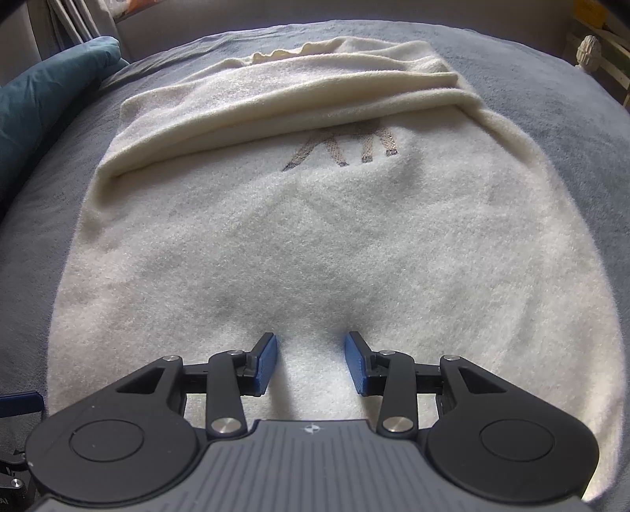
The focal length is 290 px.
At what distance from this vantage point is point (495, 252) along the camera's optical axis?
0.568 ft

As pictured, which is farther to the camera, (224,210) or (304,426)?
(224,210)

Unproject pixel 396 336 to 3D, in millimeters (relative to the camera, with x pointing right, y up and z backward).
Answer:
(46, -36, -156)

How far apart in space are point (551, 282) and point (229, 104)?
32.7cm

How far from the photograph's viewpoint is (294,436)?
59mm

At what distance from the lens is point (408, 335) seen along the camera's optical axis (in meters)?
0.16

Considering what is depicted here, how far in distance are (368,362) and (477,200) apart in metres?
0.17

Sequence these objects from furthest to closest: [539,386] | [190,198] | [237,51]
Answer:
1. [237,51]
2. [190,198]
3. [539,386]

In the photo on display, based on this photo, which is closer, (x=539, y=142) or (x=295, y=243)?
(x=295, y=243)

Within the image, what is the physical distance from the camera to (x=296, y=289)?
0.572ft

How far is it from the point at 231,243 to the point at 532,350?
0.21m

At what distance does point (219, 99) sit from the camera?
0.26 meters

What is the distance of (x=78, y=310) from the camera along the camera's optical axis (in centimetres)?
17.3

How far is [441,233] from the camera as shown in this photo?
0.18 meters

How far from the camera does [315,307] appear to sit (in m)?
0.17

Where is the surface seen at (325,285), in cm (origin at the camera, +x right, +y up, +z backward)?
(0.6, -0.8, -17.4)

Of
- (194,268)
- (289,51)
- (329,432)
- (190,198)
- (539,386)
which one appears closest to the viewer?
(329,432)

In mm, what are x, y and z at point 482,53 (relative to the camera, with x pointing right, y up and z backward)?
(317, 412, -369)

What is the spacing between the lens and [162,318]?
6.72 inches

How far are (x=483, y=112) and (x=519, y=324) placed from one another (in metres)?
0.22

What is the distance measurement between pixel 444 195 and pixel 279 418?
18.6 cm

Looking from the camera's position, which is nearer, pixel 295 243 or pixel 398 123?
pixel 295 243

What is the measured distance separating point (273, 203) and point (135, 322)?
128 mm
